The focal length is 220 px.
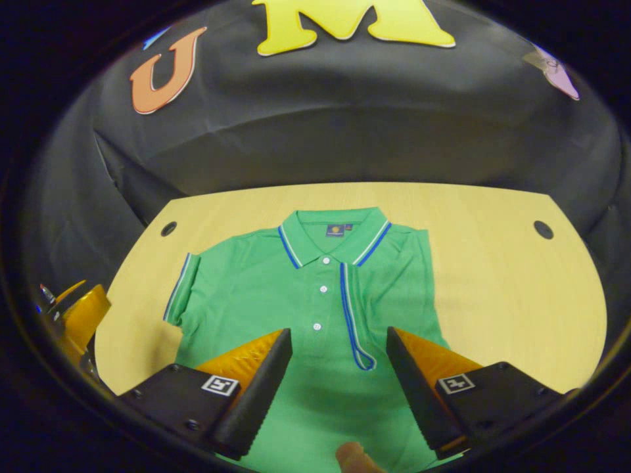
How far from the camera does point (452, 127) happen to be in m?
0.285

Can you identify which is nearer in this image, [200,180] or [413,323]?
[413,323]

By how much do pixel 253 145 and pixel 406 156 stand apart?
0.320 metres

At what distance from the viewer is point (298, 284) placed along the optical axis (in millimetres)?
280

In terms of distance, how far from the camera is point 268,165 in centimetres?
44.7

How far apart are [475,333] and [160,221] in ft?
2.478

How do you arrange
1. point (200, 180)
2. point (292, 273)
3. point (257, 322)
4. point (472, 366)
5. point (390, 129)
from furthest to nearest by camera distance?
point (200, 180) > point (390, 129) > point (292, 273) > point (257, 322) > point (472, 366)

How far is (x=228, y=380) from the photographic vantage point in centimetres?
6.9

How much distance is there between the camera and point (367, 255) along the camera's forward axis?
29.8 cm

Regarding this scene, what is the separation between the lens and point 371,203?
385mm

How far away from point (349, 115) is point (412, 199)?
0.712ft

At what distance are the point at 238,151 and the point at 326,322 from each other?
0.425 metres

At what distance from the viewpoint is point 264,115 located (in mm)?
348

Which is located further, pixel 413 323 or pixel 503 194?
pixel 503 194

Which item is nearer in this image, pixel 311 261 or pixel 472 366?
pixel 472 366

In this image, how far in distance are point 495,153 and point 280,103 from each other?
45.3 cm

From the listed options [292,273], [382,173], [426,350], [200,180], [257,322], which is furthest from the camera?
[200,180]

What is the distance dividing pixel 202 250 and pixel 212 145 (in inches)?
10.76

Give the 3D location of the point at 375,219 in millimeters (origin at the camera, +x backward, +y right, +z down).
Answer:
(-337, 98, -33)

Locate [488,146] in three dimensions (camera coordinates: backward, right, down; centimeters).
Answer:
(-28.6, 34.6, -21.6)

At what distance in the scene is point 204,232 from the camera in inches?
16.21

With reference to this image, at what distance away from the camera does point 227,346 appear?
0.725 feet

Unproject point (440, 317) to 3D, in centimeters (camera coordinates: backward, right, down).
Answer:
(-19.9, 14.3, 10.8)
